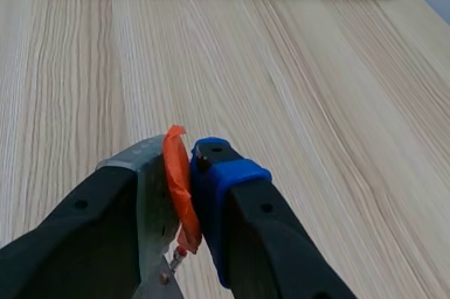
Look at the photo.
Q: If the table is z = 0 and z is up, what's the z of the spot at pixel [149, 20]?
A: 0 mm
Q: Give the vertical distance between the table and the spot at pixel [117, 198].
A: 192 mm
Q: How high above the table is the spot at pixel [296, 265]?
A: 205 mm
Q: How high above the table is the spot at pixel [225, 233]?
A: 181 mm
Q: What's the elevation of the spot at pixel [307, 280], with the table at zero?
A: 207 mm
